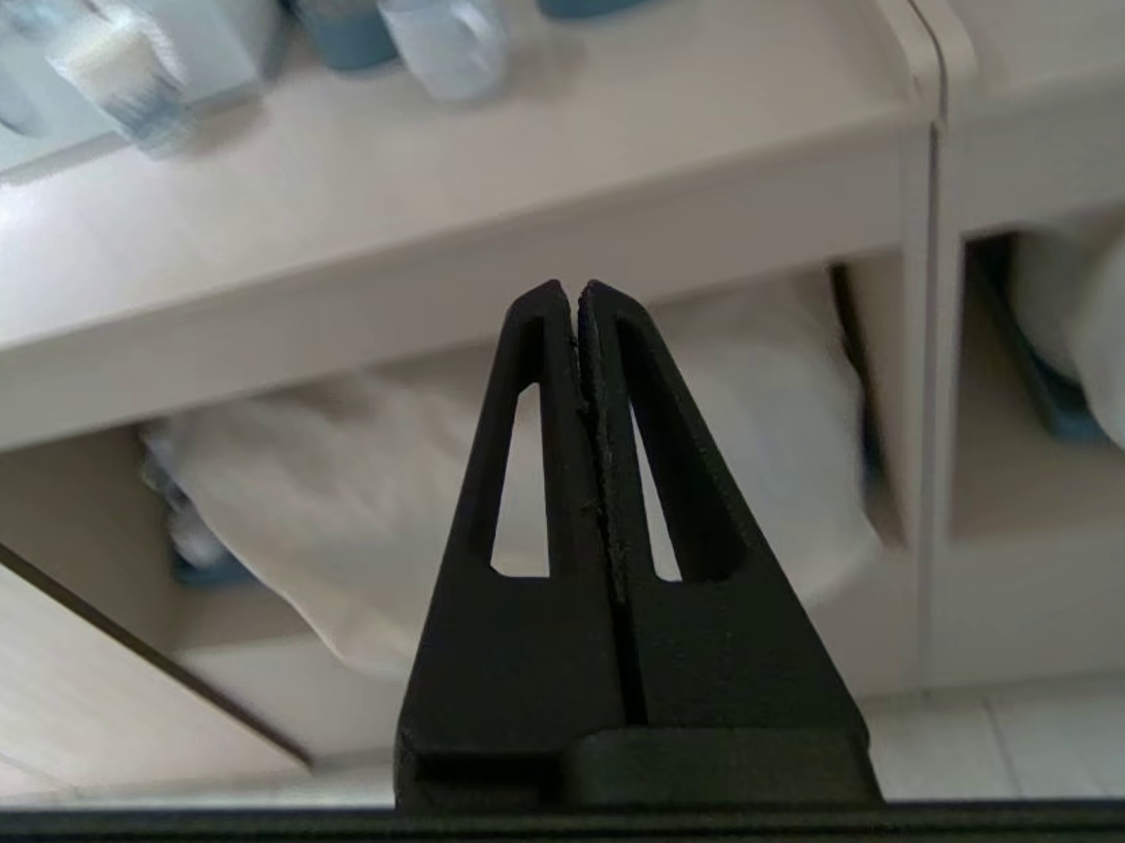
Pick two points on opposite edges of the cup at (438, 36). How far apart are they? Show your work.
True size ≈ 7.2 cm
Edges: (399, 55), (499, 9)
Size in pixels = √((499 - 399)² + (55 - 9)²) = 110 px
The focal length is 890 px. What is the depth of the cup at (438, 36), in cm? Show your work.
Distance = focal length · true size / size in pixels = 890 · 7.2 / 110 = 58.3 cm
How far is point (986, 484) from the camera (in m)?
0.830
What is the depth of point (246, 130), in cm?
70.1
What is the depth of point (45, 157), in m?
0.783
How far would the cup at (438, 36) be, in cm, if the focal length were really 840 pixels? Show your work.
Distance = focal length · true size / size in pixels = 840 · 7.2 / 110 = 55.0 cm
